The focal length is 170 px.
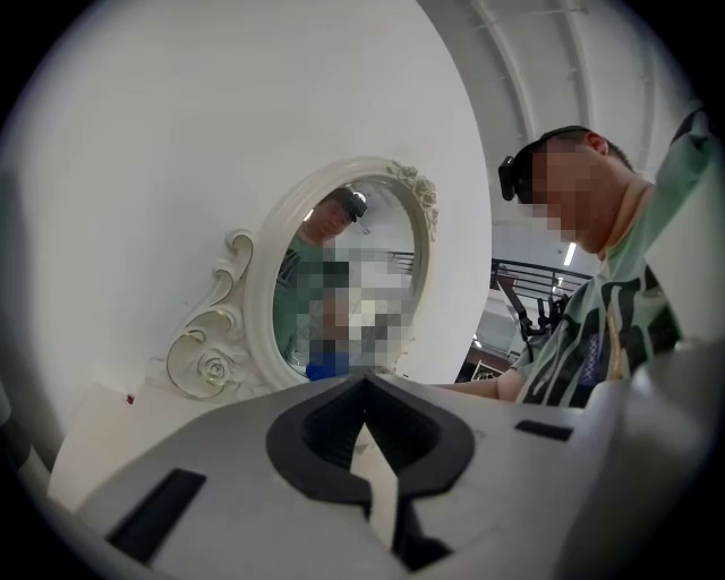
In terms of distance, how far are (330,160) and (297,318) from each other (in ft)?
1.150

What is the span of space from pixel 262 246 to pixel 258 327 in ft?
0.449

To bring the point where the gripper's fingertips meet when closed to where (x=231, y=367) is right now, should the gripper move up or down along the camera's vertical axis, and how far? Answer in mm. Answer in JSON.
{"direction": "down", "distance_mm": 84}

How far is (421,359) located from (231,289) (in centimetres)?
77.4

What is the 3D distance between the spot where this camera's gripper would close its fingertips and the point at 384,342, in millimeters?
470

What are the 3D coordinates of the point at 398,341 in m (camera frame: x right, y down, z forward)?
(0.118, 0.175, 0.562)

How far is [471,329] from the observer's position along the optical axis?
144.3cm

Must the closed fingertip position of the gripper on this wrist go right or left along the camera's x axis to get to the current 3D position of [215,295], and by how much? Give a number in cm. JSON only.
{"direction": "left", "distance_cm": 24.4}

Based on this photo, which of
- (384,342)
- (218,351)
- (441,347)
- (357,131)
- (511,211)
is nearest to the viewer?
(218,351)

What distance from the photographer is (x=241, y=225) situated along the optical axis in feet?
0.797

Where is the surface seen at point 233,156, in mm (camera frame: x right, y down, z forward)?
(-217, -224, 201)

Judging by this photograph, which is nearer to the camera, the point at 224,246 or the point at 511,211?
the point at 224,246

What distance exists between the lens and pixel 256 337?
262 millimetres

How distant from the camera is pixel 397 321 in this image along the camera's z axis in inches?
23.25

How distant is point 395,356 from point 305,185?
1.838 feet

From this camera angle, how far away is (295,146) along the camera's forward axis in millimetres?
259

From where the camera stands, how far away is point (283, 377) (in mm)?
307

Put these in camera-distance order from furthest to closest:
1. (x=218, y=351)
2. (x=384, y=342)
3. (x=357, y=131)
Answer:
(x=384, y=342) > (x=357, y=131) > (x=218, y=351)

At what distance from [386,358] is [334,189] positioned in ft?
1.706

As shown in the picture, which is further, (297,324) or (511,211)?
(511,211)

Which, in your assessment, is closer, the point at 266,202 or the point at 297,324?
the point at 266,202

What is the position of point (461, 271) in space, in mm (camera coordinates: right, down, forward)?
(562, -109, 899)

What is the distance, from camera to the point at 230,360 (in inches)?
9.45

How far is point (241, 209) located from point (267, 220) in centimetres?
4.9

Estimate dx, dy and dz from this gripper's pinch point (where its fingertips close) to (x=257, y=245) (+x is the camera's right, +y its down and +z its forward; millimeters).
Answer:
(-174, -124, 129)

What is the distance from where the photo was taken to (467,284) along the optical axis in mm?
1020

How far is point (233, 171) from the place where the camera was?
0.689ft
